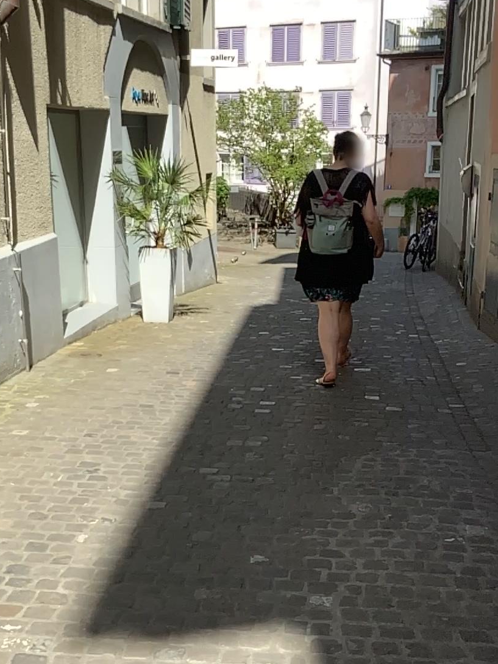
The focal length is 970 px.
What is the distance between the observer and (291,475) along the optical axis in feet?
14.2

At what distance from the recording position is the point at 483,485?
4232mm

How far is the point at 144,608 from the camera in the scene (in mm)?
2964

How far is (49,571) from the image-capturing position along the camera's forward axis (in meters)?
3.21

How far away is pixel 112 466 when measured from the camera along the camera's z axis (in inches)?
172

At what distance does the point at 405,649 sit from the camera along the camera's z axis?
108 inches

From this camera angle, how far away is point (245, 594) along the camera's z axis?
3.09 m

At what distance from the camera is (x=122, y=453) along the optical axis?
15.0ft

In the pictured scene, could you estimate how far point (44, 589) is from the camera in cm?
306
